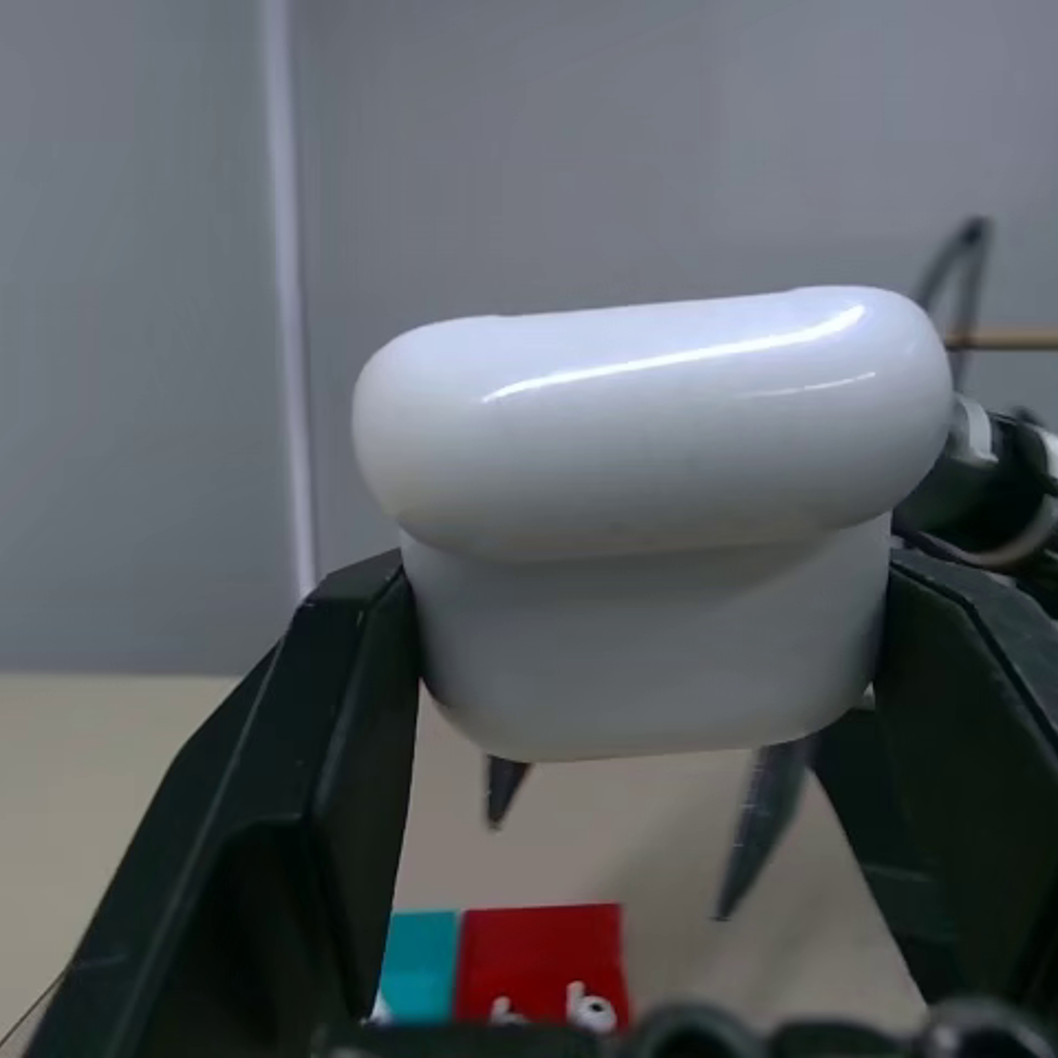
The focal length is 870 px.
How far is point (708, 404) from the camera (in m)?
0.071
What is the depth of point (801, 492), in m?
0.073
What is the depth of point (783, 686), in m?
0.089
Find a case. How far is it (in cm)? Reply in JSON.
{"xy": [651, 519], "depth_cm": 7.4}
